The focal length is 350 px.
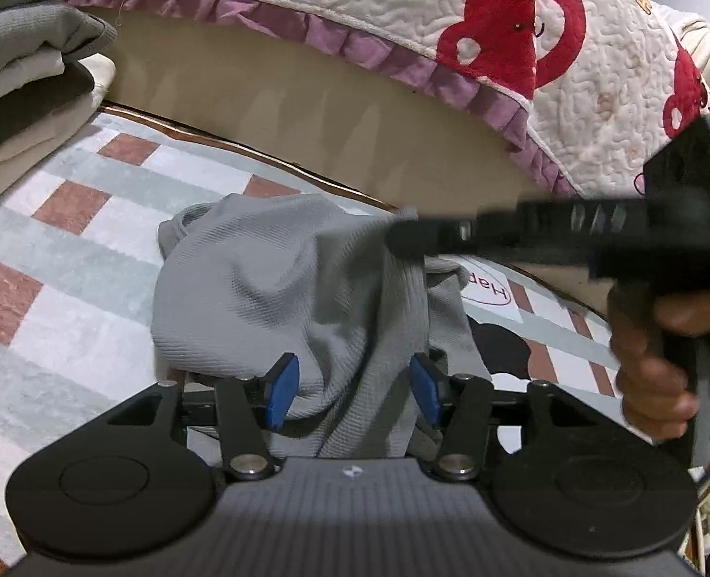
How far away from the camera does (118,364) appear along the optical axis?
216mm

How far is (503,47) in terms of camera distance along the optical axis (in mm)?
334

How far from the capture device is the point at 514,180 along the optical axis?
490 mm

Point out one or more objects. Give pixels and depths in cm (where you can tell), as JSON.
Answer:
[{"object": "checked rug", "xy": [61, 250], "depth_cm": 24.1}, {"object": "quilted red-and-white cover", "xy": [560, 80], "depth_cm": 36.3}, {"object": "grey waffle-knit garment", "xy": [275, 289]}]

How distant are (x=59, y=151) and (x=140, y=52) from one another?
192 millimetres

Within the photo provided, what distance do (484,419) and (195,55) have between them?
52.2 cm

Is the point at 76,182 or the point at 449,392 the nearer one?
the point at 449,392

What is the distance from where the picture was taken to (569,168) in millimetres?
456

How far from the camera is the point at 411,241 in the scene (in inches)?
5.86

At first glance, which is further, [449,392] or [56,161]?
[56,161]

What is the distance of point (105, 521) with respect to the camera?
0.038 metres

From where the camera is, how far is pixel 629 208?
0.092 m

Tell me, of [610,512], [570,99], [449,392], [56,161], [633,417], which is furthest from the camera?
[570,99]

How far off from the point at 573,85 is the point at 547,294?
1.295ft

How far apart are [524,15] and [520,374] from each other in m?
0.460

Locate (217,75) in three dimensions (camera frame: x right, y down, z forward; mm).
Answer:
(-188, -293, 398)

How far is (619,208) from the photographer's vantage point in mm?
95

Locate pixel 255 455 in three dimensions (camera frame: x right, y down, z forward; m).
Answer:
(-0.020, 0.034, 0.064)
